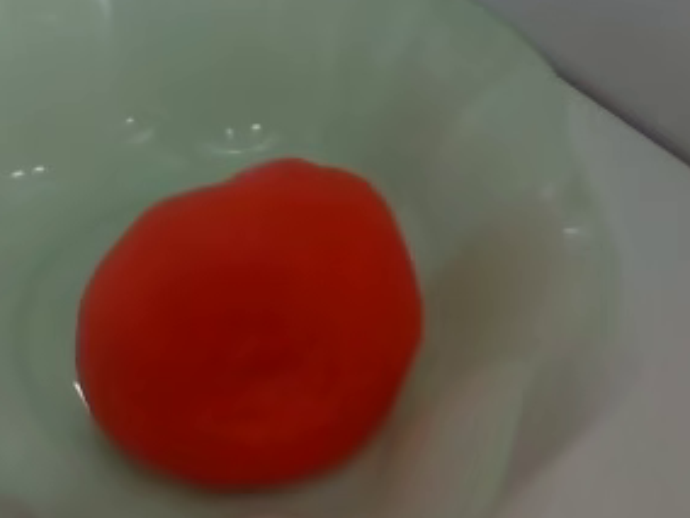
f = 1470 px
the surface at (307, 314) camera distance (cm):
34
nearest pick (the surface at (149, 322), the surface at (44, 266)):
surface at (149, 322)
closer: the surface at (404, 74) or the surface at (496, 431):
surface at (496, 431)
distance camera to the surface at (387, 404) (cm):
36
